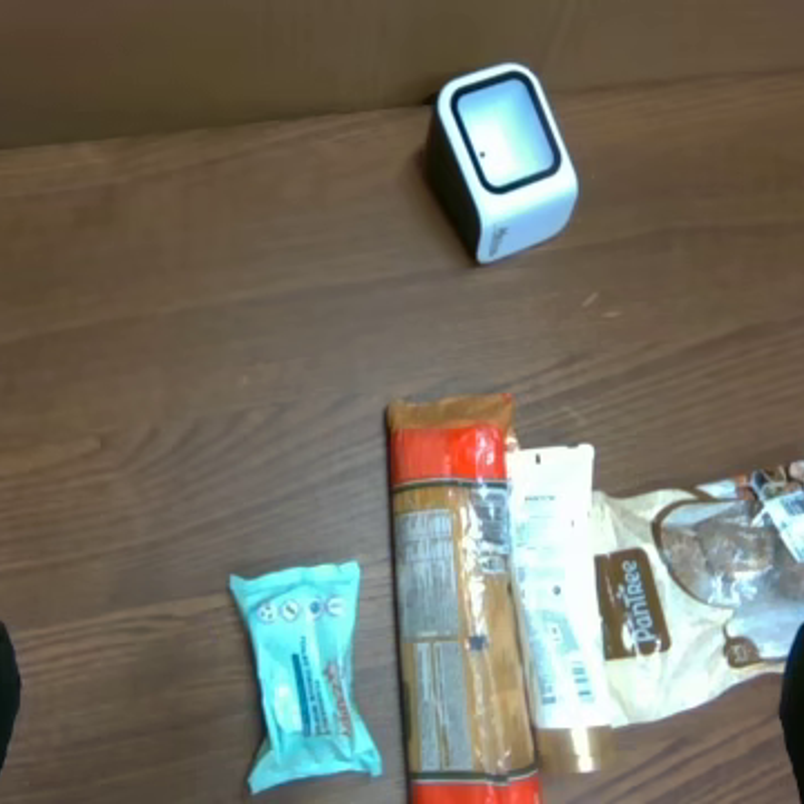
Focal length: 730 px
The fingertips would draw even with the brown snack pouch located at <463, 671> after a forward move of 26.1cm.
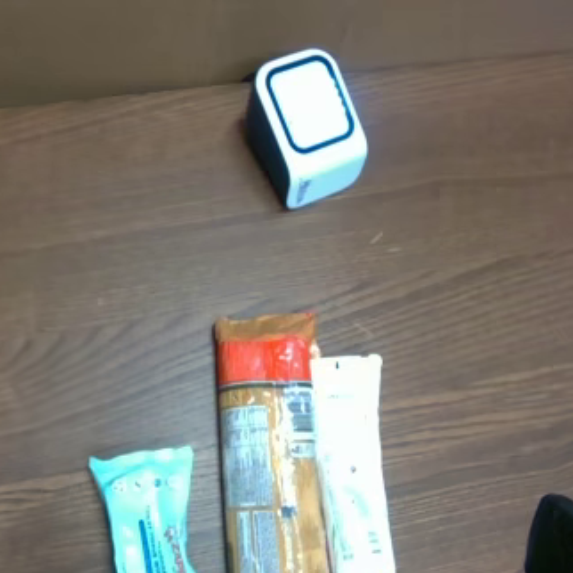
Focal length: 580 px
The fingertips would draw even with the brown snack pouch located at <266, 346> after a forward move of 37.4cm.
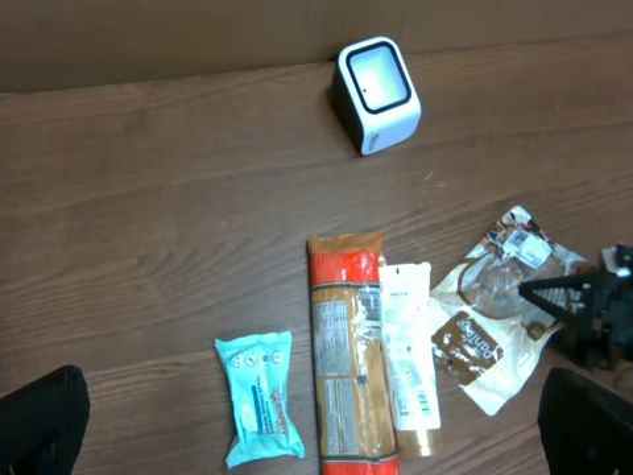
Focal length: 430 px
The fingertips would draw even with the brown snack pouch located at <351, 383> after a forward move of 27.0cm.
